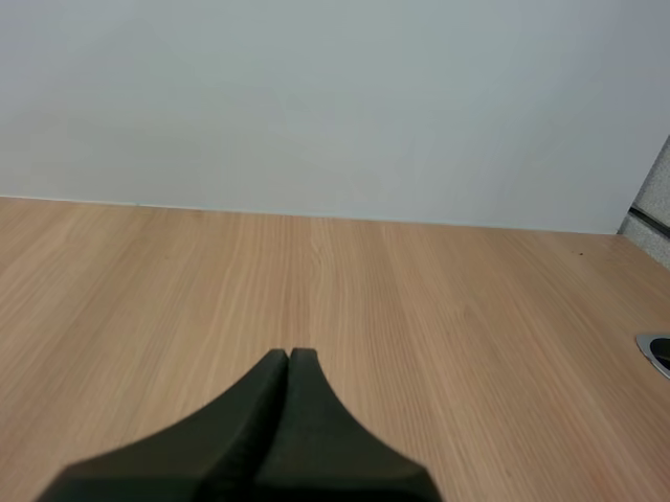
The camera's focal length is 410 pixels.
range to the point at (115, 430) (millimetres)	240
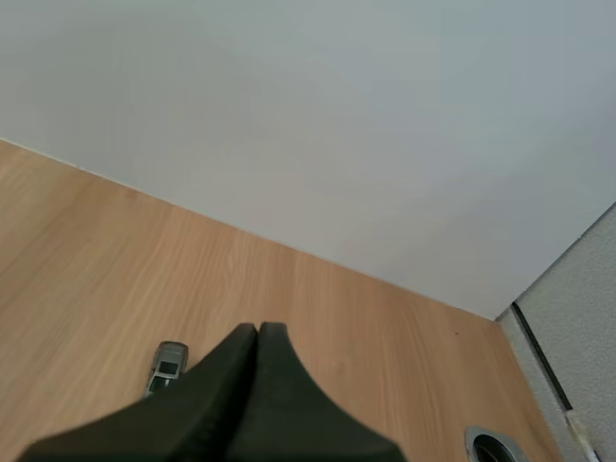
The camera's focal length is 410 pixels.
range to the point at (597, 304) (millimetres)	491
